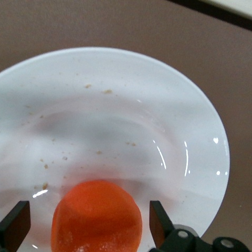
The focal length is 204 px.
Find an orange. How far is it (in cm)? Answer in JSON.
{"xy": [96, 217], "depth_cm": 14.1}
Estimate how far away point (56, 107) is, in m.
0.149
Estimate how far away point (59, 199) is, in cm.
18.4
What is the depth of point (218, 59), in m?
0.169
